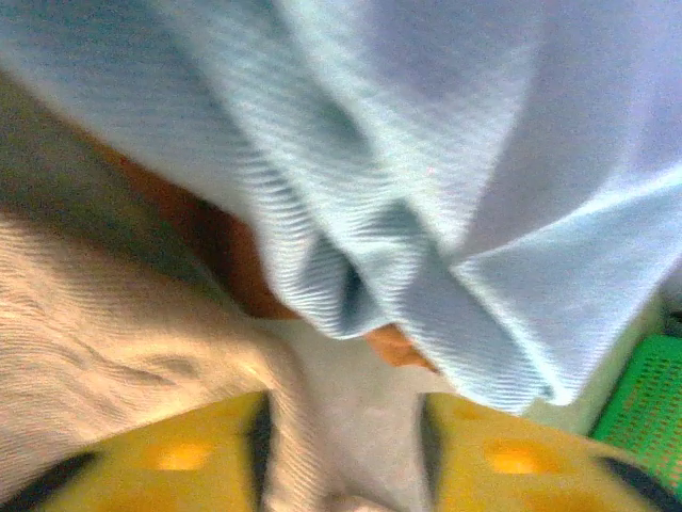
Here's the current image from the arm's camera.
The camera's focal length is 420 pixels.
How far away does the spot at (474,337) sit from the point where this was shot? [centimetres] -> 10.0 cm.
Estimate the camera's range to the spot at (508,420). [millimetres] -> 74 mm.
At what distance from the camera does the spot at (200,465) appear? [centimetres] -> 6.1 cm.
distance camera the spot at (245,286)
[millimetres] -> 109 mm.
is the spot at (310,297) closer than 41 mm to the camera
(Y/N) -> N.
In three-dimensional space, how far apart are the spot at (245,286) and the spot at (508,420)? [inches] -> 2.7 in.
